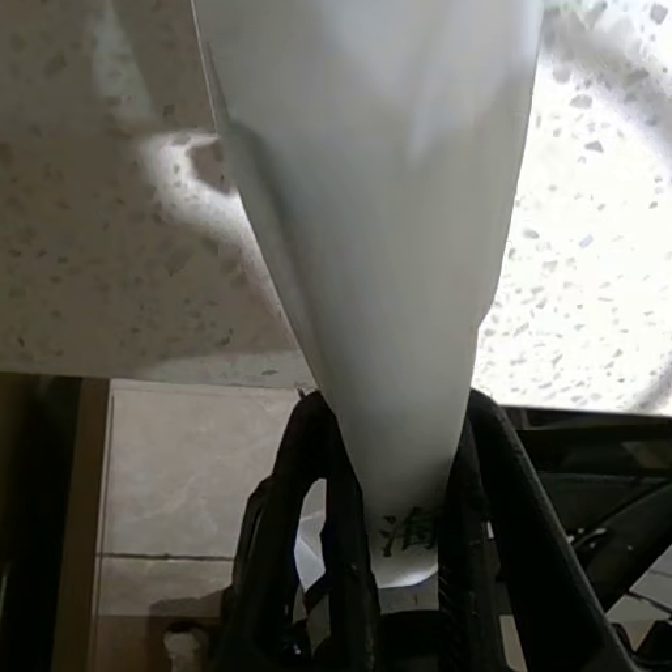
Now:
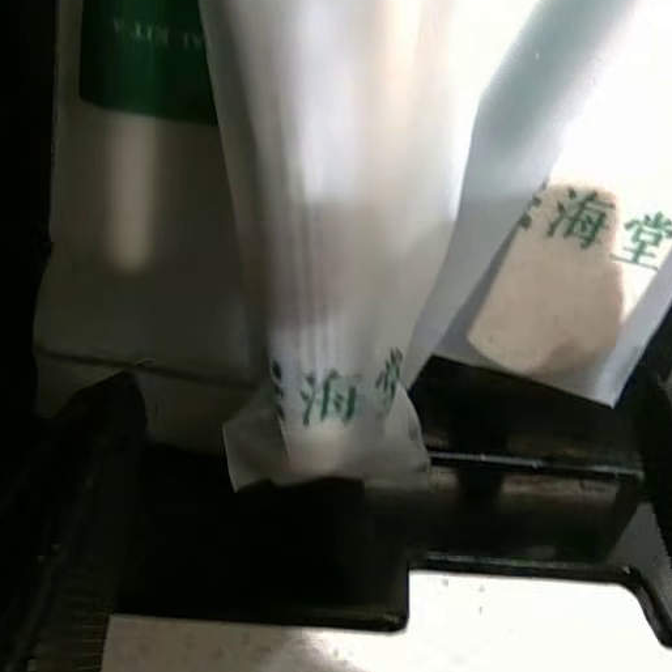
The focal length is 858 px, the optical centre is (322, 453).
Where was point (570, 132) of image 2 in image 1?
out of view
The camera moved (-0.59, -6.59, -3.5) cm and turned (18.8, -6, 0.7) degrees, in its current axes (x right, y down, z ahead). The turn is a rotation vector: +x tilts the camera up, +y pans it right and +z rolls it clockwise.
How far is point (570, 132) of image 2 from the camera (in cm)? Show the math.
Match in image 1: out of view, so can't triangulate
Depth ≈ 12.6 cm
